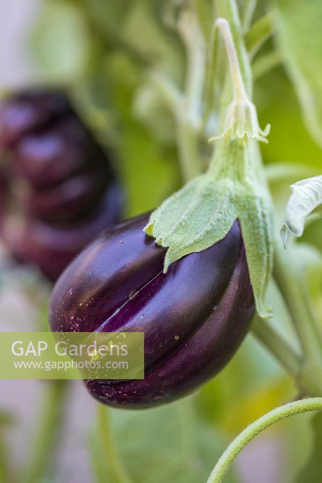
Q: What's the span of the green calyx along its longest direction in millimetres? Just the number.
A: 87
Q: Width of the purple aubergine fruit @ [158, 309] please. (Unit: millimetres) Just the number.
A: 89
Q: the green calyx, width
(Unit: millimetres) Just the number.
A: 61
Q: Where along the depth axis is the purple aubergine fruit @ [158, 309], counting from the camera in millimetres? Just the number.
A: 426
